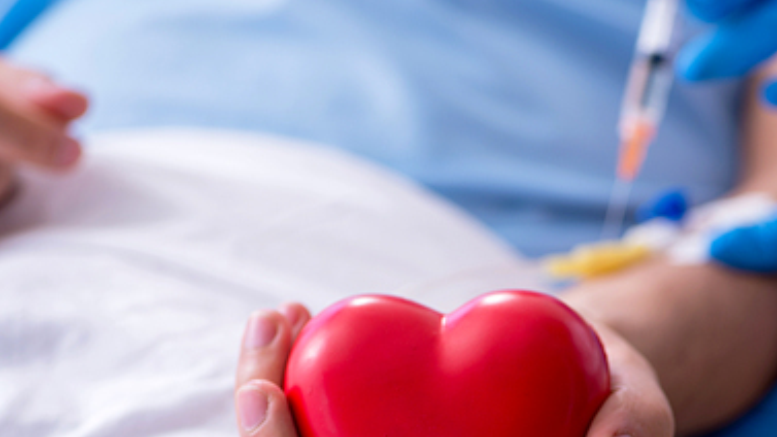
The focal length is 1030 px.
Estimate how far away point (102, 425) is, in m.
0.340
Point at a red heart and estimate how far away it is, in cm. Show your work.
Location: (450, 411)
Edge pixels: (289, 402), (590, 419)
Span in pixels = √((590 - 289)² + (419 - 402)²) = 301 px
True span ≈ 8.3 cm
Depth = focal length · true span / span in pixels = 1030 · 8.3 / 301 = 28.4 cm
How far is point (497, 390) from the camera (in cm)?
28.4
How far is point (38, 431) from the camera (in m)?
0.340
